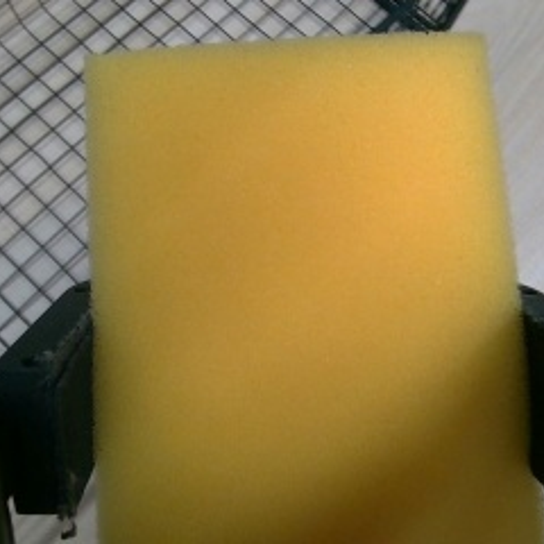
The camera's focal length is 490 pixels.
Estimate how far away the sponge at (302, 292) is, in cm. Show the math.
Actual size ≈ 6.9 cm
Edges: (95, 297), (516, 287)
Apparent size = sqrt((516 - 95)^2 + (297 - 287)^2) = 421 px
Depth = focal length * actual size / apparent size = 490 * 6.9 / 421 = 8.0 cm
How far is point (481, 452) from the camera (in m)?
0.08
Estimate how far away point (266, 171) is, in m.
0.08
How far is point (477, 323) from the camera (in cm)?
7.8
